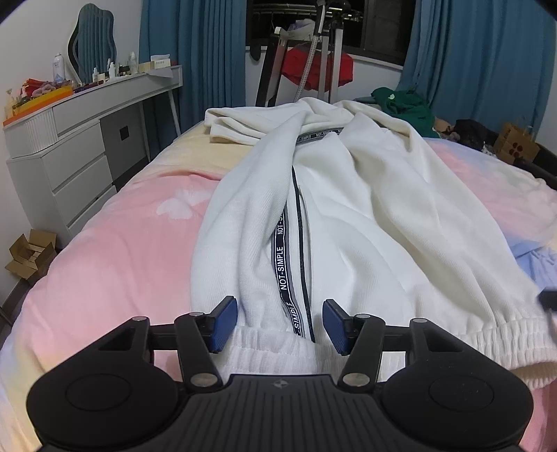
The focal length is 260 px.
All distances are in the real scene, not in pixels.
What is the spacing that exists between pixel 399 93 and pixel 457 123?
424 millimetres

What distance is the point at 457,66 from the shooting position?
113.8 centimetres

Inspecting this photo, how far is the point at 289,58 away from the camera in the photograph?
1186mm

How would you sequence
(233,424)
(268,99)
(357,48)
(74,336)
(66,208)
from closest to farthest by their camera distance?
(233,424)
(74,336)
(66,208)
(268,99)
(357,48)

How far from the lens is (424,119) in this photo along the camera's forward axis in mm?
1202

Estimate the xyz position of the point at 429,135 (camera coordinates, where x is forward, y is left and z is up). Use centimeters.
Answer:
(115.1, -80.7, 58.0)

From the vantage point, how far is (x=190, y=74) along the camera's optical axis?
1.575 metres

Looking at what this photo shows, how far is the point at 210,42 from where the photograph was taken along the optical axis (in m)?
1.412

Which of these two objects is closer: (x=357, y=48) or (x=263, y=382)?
(x=263, y=382)

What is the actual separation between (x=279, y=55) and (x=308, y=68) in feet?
0.573

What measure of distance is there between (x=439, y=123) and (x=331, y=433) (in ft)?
5.867

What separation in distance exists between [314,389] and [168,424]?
0.037 m

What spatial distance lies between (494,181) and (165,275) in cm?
72.2

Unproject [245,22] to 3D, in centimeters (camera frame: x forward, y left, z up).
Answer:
(131.7, 23.2, 152.6)

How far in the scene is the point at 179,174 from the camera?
1.205 feet

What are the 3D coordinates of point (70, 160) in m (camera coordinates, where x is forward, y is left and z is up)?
(0.797, 0.877, 0.346)

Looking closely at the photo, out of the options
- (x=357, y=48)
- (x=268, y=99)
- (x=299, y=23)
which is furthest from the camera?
(x=299, y=23)

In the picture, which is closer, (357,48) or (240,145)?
(240,145)

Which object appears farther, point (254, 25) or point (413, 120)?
point (254, 25)

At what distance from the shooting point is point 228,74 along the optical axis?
5.097 ft

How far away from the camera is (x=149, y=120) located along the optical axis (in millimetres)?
1783

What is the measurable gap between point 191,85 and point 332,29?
3.811 ft

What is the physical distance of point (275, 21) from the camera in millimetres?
1711
